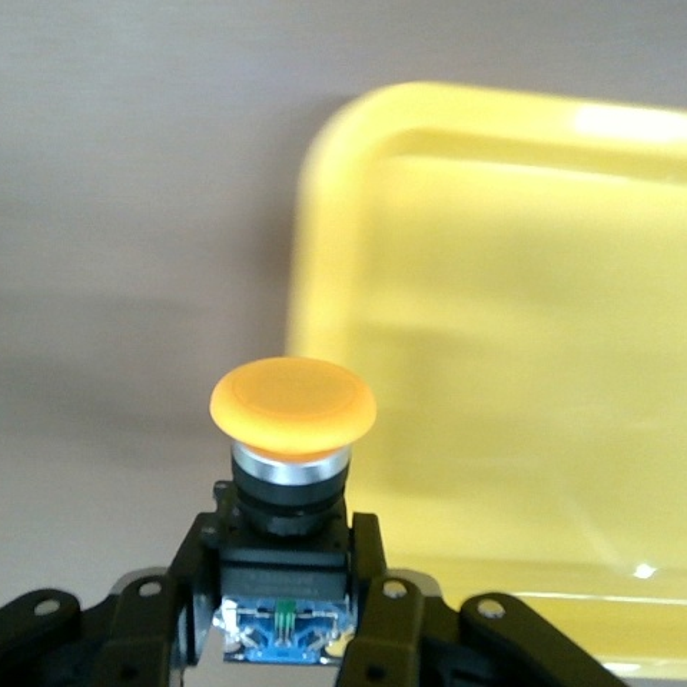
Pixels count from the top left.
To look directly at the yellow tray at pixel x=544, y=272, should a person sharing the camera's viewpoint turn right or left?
right
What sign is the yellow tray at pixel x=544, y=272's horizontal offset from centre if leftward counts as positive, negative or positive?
negative
